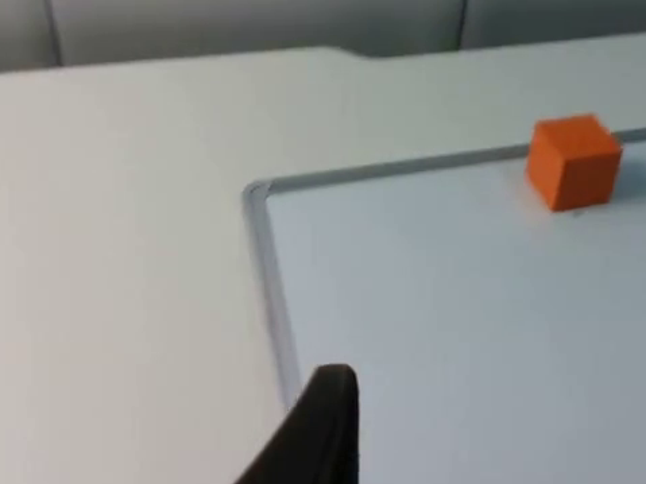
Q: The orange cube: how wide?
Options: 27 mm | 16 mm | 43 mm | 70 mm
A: 70 mm
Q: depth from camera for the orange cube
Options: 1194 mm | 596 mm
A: 596 mm
